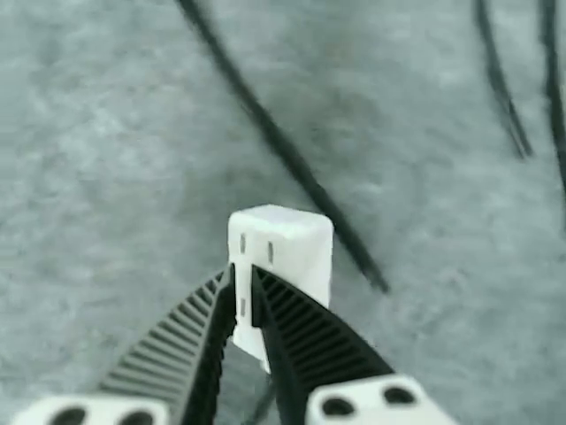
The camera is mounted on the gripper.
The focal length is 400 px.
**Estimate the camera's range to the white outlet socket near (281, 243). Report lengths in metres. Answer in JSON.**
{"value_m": 0.123}

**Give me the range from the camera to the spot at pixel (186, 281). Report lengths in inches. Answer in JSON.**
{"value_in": 6.1}

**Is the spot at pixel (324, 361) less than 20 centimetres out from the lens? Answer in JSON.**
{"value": true}

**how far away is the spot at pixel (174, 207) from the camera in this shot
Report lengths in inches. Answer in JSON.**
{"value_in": 5.8}

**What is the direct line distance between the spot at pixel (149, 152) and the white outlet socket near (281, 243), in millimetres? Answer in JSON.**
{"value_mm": 59}

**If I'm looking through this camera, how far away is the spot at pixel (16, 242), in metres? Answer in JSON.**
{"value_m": 0.147}

